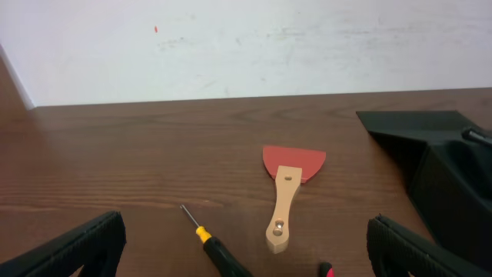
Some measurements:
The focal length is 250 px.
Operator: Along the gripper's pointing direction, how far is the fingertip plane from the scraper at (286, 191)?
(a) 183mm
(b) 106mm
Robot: (a)
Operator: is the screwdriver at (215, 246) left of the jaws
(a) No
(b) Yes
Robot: (b)
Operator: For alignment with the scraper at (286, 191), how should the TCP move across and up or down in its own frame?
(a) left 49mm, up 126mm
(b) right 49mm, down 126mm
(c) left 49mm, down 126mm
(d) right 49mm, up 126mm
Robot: (b)
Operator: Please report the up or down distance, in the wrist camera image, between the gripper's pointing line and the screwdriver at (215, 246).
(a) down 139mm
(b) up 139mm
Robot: (a)
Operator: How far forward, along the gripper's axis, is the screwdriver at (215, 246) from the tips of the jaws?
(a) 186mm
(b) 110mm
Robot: (b)
